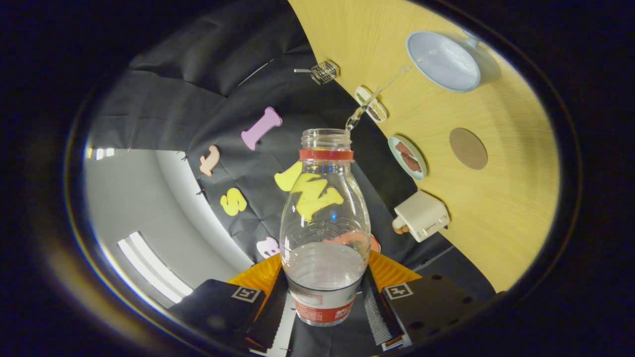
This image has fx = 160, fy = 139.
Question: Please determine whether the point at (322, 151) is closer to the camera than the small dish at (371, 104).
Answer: Yes

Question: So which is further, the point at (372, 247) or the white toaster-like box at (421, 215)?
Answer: The point at (372, 247)

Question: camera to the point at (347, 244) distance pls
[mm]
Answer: 84mm

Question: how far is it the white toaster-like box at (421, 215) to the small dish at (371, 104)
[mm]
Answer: 471mm

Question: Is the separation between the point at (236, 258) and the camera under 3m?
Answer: Yes

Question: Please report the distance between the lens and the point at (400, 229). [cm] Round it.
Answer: 59cm

